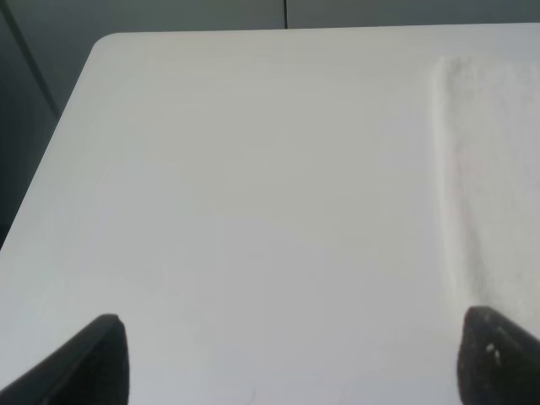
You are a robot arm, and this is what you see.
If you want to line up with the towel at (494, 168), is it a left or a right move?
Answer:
right
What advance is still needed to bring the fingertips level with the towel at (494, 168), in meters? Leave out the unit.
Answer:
0.374
